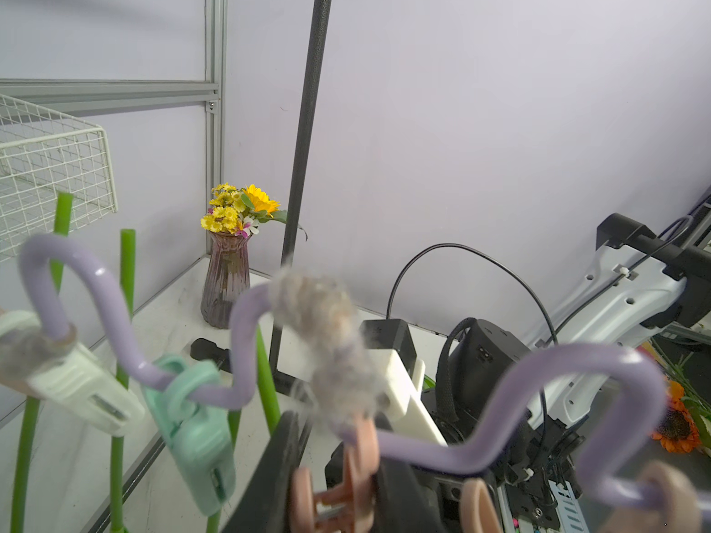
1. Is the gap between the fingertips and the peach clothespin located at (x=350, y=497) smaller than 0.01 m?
Nope
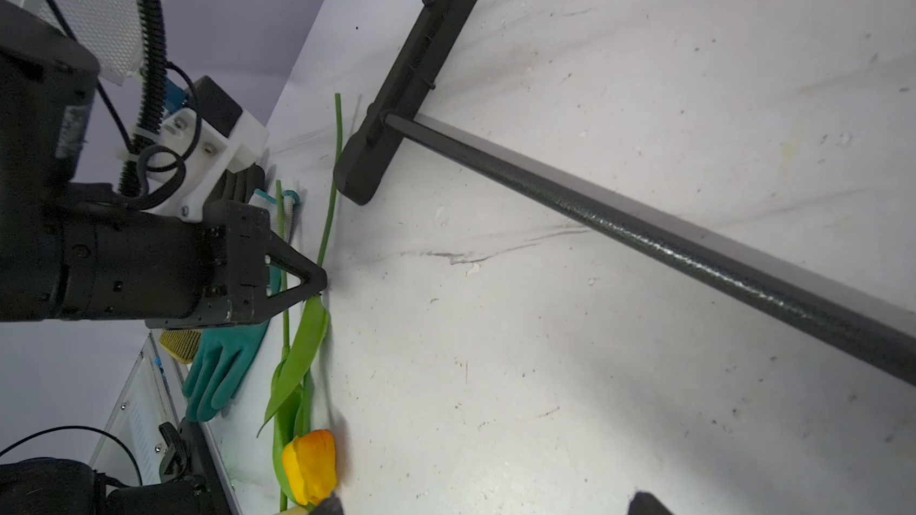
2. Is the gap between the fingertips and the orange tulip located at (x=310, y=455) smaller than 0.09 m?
Nope
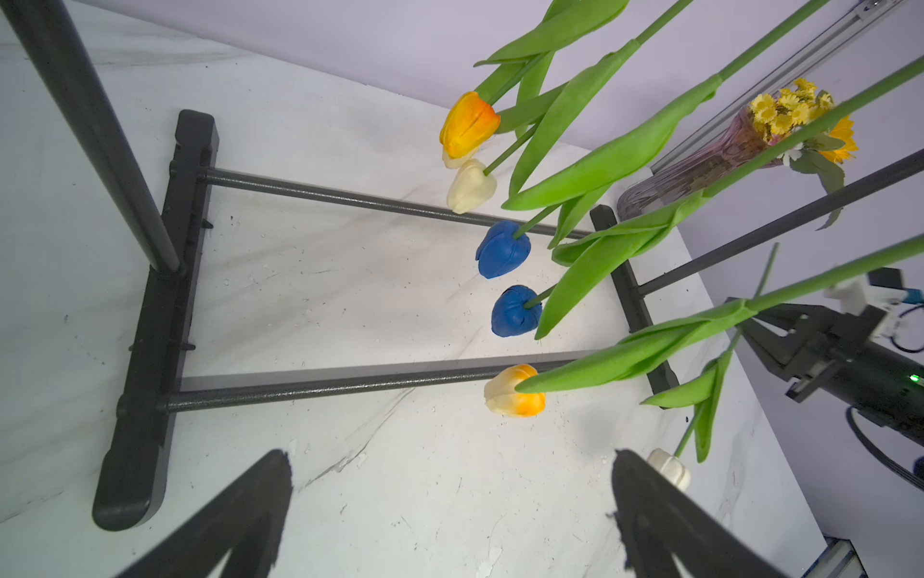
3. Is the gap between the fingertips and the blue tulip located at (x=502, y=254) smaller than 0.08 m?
Nope
